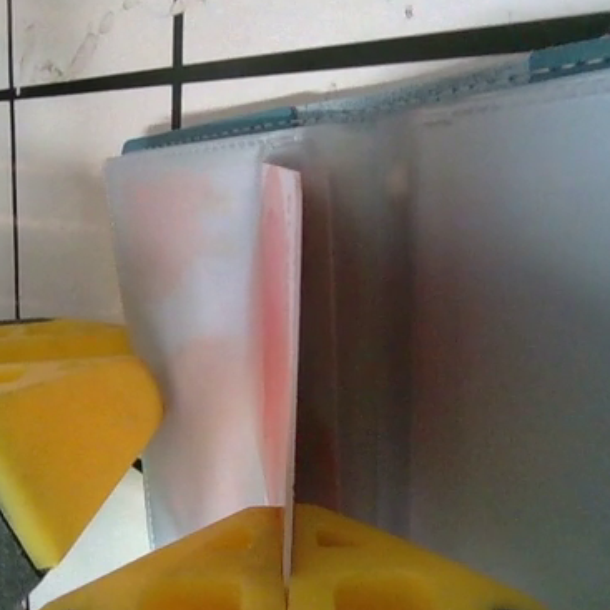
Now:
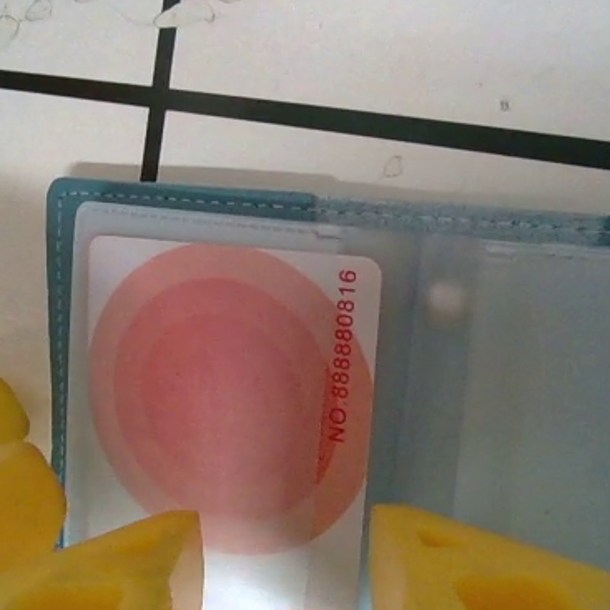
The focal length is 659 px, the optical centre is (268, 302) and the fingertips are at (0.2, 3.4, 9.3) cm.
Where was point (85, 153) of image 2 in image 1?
[139, 132]
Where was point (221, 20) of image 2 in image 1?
out of view
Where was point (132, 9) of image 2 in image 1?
[157, 5]
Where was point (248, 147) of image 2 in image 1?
[235, 101]
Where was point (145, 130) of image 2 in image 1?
[171, 104]
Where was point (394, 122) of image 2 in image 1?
[331, 52]
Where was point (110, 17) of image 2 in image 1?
[145, 16]
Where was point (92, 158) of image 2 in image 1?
[142, 132]
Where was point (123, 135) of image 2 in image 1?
[159, 112]
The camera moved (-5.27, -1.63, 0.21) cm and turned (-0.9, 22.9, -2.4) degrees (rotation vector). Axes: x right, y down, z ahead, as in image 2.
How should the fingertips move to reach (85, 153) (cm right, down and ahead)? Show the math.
In image 1: (139, 132)
Lens distortion: small
With the camera's turn undone = (139, 132) rotated by (0.9, -22.9, 2.4) degrees = (-168, 76)
Disparity in x = -168 - 85 = -253 px
Pixels from centre = -168 - 268 = -436 px
Depth = (focal length * move right - pixels from centre * move ahead) / disparity = (659 * (-5.27) - (-436) * 0.21) / (-253) = (-3472.93 - (-91.56)) / (-253) = -3381.37 / (-253) = 13.4 cm
Right of the camera = (x - centre x) * depth / focal length = (85 - 268) * 13.4 / 659 = -3.7 cm
Down from the camera = (y - centre y) * depth / focal length = (153 - 302) * 13.4 / 659 = -3.0 cm
Offset = (right, down, depth) - fingertips = (-3.7, -3.0, 13.4) - (0.2, 3.4, 9.3) = (-3.9, -6.4, 4.1) cm
Would the fingertips close on that exact spot? no
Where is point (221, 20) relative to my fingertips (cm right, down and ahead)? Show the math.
In image 1: out of view, so can't triangulate
Depth by eye ~ 11.8 cm
Right of the camera = (x - centre x) * depth / focal length = (221 - 268) * 11.8 / 659 = -0.8 cm
Down from the camera = (y - centre y) * depth / focal length = (20 - 302) * 11.8 / 659 = -5.0 cm
Offset = (right, down, depth) - fingertips = (-0.8, -5.0, 11.8) - (0.2, 3.4, 9.3) = (-1.0, -8.4, 2.5) cm
Would the fingertips close on that exact spot? no
